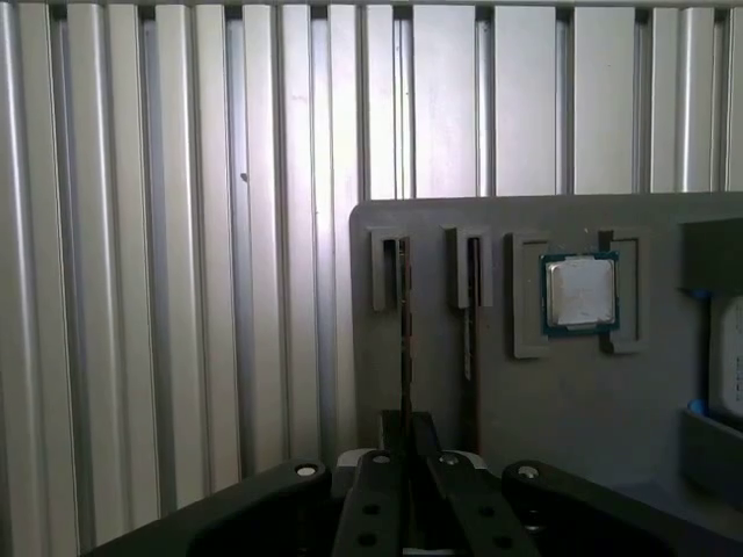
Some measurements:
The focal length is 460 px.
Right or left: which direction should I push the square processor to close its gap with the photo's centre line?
left
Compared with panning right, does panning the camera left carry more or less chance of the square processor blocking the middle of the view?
less
